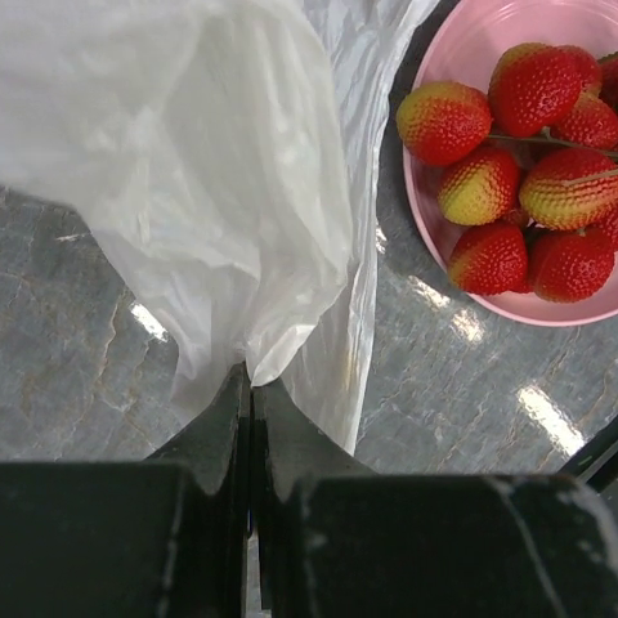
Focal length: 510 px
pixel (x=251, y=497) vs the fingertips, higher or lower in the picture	lower
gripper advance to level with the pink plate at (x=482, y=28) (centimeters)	20.4
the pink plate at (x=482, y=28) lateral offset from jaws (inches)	right: 4.7
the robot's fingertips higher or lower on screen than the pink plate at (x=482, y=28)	lower
